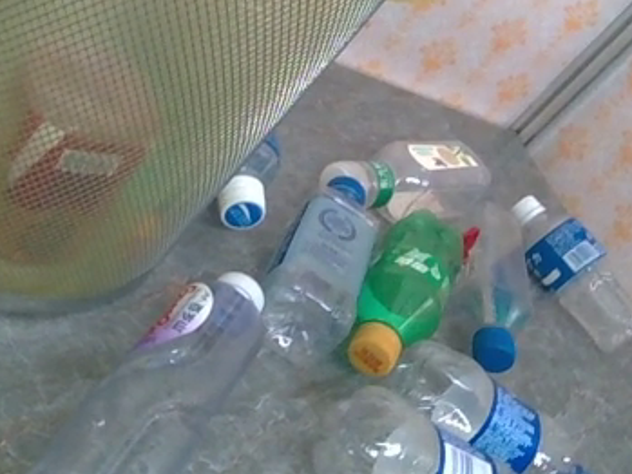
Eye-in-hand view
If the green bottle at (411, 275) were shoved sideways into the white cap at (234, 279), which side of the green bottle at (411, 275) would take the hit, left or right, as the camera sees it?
Left
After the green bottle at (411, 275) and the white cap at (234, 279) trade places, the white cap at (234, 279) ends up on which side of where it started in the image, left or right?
Right
